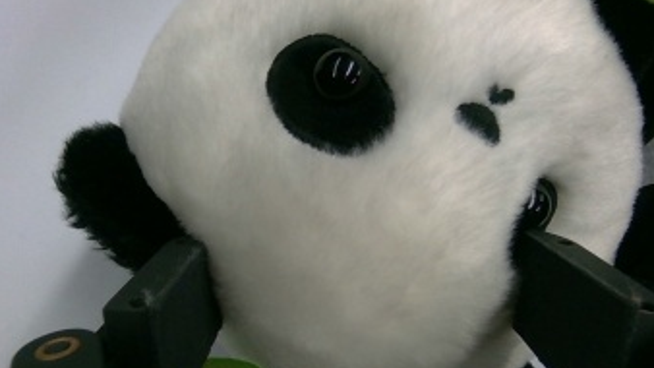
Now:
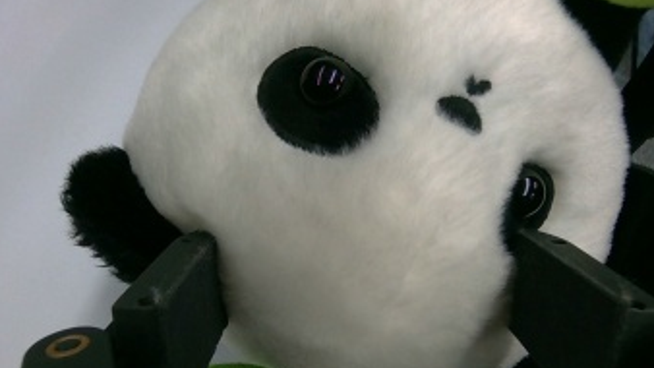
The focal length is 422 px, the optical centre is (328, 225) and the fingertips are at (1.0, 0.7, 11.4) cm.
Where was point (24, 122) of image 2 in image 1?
[16, 84]
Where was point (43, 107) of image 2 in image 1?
[38, 69]
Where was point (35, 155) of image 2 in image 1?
[28, 120]
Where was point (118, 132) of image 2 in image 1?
[116, 106]
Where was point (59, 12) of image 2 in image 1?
out of view
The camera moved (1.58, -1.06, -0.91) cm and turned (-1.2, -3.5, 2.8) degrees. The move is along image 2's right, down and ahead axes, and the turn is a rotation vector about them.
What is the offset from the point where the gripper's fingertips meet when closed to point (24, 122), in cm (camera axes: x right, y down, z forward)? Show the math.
Same point in image 1: (16, 84)
Lens distortion: small
Corrected for the turn = (16, 84) rotated by (1.2, 3.5, -2.8) degrees = (46, 95)
Disparity in y = 95 − 122 = -27 px
Pixels from centre = 95 − 225 = -130 px
Depth = (focal length × move down − pixels from centre × move ahead) / disparity = (422 × (-1.06) − (-130) × (-0.91)) / (-27) = (-447.32 − 118.3) / (-27) = -565.62 / (-27) = 20.9 cm
Right of the camera ≈ -15.3 cm
Down from the camera ≈ -5.1 cm
From the fingertips = (right, down, depth) − fingertips = (-15.3, -5.1, 20.9) − (1.0, 0.7, 11.4) = (-16.3, -5.8, 9.5) cm
Between the fingers? no
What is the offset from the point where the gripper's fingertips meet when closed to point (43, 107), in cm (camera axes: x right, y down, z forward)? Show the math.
Same point in image 1: (38, 69)
Lens distortion: small
Corrected for the turn = (38, 69) rotated by (1.2, 3.5, -2.8) degrees = (65, 79)
Disparity in y = 79 − 107 = -28 px
Pixels from centre = 79 − 225 = -146 px
Depth = (focal length × move down − pixels from centre × move ahead) / disparity = (422 × (-1.06) − (-146) × (-0.91)) / (-28) = (-447.32 − 132.86) / (-28) = -580.18 / (-28) = 20.7 cm
Right of the camera ≈ -14.2 cm
Down from the camera ≈ -5.9 cm
From the fingertips = (right, down, depth) − fingertips = (-14.2, -5.9, 20.7) − (1.0, 0.7, 11.4) = (-15.2, -6.6, 9.3) cm
Between the fingers? no
